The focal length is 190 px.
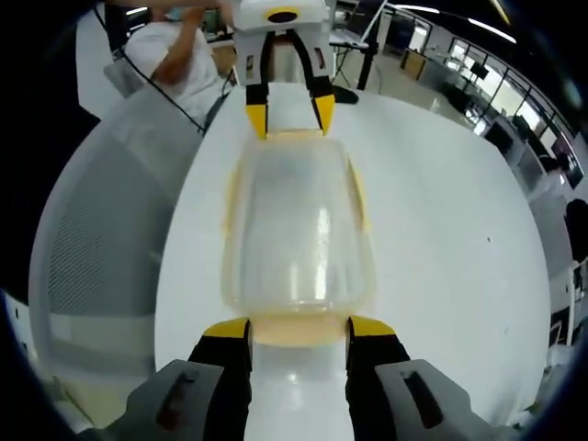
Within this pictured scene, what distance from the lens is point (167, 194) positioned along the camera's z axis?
267 millimetres

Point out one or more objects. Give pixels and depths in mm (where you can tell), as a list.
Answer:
- clear plastic food container (296,225)
- white table (441,211): 281 mm
- white mesh office chair (92,248)
- white shirt (197,84): 522 mm

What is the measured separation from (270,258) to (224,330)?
9.7 cm

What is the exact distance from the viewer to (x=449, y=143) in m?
0.399

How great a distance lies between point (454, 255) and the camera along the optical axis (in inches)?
9.58

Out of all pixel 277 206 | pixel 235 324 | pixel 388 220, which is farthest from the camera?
pixel 388 220

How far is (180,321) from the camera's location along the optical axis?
189 mm

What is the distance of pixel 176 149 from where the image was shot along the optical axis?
0.282m

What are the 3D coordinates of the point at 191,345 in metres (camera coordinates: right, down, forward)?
(-0.126, 0.143, 0.177)

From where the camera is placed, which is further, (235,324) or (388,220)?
(388,220)

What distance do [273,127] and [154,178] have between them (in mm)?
237

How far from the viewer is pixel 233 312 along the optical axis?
201mm

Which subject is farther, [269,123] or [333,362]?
[269,123]

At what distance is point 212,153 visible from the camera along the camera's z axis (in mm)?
305

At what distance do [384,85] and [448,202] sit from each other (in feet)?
10.161

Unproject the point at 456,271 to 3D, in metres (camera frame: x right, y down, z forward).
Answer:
(0.258, 0.072, 0.232)

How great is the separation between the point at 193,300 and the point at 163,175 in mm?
208

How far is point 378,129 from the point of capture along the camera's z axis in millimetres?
370
